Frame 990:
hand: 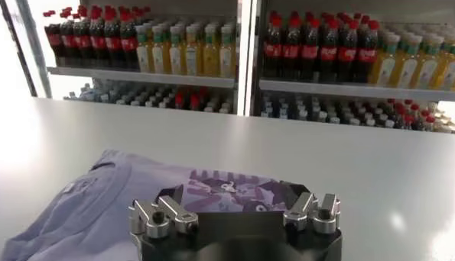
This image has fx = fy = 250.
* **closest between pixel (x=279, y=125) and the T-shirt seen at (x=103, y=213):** the T-shirt seen at (x=103, y=213)
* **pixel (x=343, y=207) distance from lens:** 31.0 cm
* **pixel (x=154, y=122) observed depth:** 50.6 cm
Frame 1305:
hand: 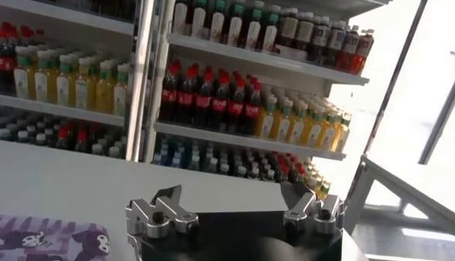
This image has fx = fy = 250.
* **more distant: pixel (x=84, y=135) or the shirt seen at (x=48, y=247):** pixel (x=84, y=135)
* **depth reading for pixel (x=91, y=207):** 36.3 cm
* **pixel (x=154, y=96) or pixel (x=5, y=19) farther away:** pixel (x=5, y=19)
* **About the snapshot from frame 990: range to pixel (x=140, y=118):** 52.2 cm
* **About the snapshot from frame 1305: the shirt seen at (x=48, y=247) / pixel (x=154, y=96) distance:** 77.1 cm
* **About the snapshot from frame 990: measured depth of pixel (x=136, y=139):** 44.5 cm
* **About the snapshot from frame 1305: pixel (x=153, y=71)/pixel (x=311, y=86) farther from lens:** pixel (x=311, y=86)
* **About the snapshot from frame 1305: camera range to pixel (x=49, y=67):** 96.6 cm
